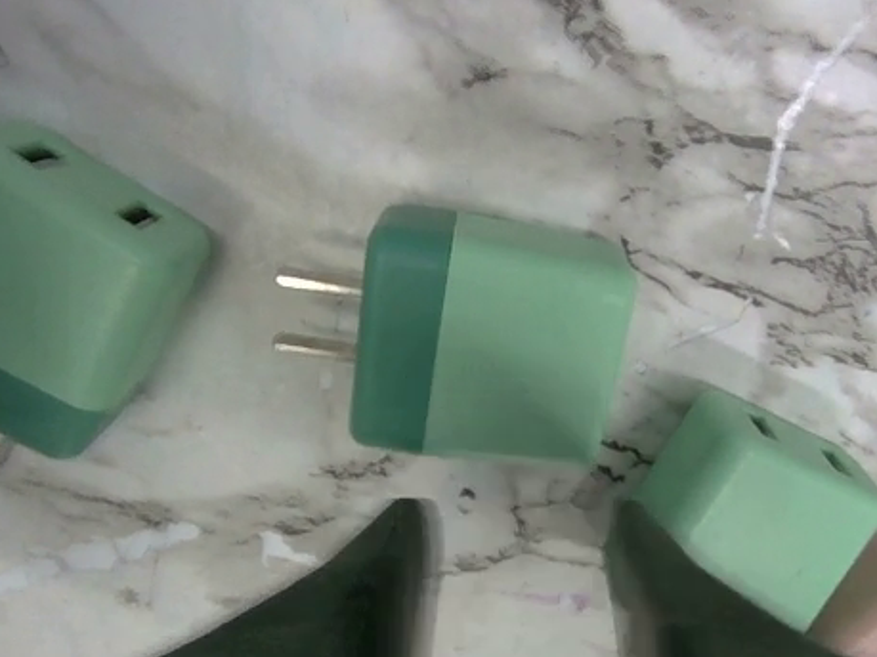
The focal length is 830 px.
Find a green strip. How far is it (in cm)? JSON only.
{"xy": [411, 237], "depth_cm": 13.4}
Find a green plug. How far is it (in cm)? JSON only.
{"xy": [46, 260], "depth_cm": 13.2}
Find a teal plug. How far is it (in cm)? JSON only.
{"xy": [495, 298], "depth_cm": 13.8}
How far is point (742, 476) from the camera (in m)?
0.15
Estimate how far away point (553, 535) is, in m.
0.19
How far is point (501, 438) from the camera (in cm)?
14.8
